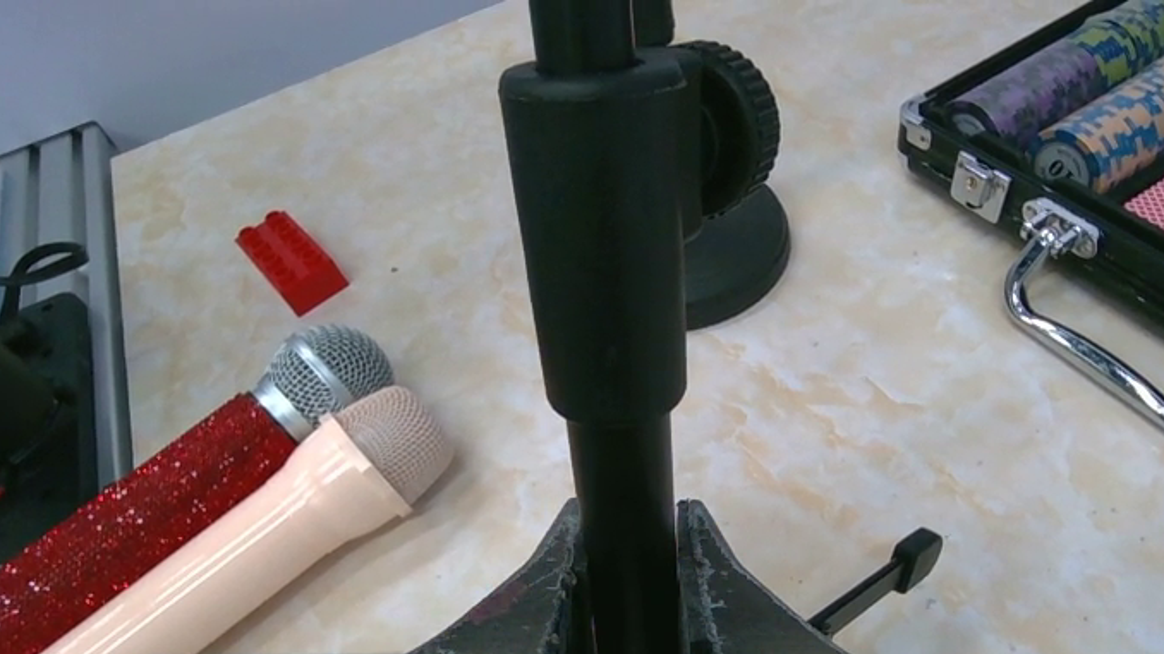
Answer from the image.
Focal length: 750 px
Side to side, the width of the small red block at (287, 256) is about 0.03 m.
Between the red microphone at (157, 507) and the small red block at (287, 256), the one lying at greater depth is the small red block.
